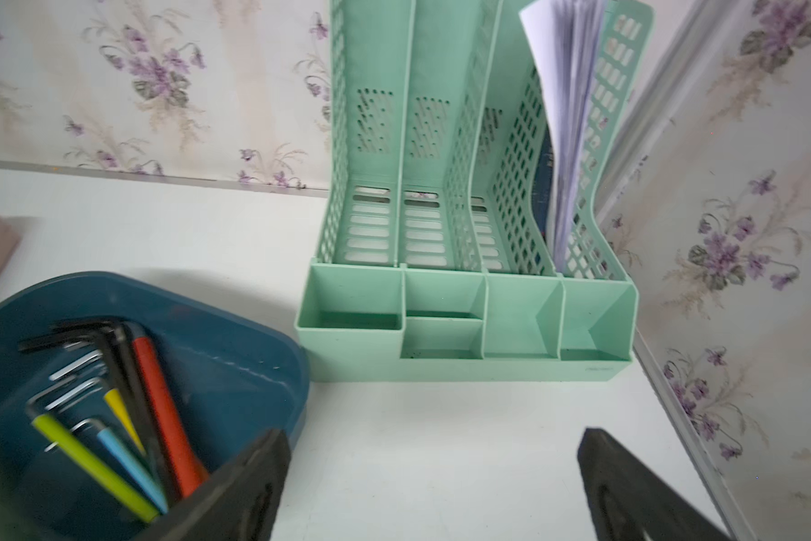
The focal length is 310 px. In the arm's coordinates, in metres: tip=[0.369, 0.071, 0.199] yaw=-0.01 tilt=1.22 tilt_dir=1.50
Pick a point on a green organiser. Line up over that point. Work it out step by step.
Green organiser: at (438, 296)
Where the gripper would land: (389, 523)
Gap right in the picture ~ 0.032 m
Gap up in the picture ~ 0.166 m
Picture right, in the arm's axes = (cos(yaw), sin(yaw)) = (cos(-0.01), sin(-0.01)) = (1.000, -0.010)
Picture up, in the arm's axes = (-sin(yaw), cos(yaw)) = (0.010, 1.000)
Move = gap right * picture right + gap up * picture up = 0.032 * (1.000, -0.010) + 0.166 * (0.010, 1.000) = (0.034, 0.166) m
New position = tip + move = (0.369, 0.071) + (0.034, 0.166) = (0.403, 0.237) m
Distance to move = sqrt(0.034**2 + 0.166**2) = 0.169 m
Lined up before the move (within 0.02 m)? 0.169 >= 0.02, so no
